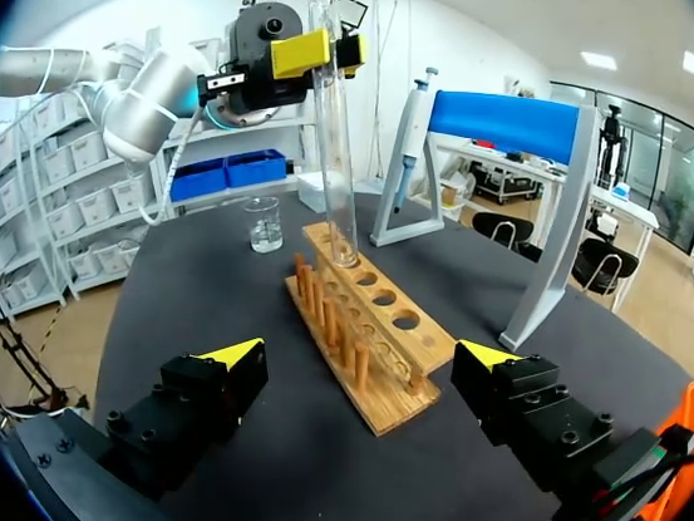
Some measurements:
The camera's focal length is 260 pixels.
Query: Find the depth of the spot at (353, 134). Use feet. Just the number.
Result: 7.9
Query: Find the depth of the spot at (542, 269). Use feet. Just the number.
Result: 0.7
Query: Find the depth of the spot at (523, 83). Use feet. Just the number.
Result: 10.1
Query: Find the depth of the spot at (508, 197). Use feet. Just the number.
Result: 9.6
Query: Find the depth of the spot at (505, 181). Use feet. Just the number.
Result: 8.7
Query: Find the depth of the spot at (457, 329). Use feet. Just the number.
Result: 0.9
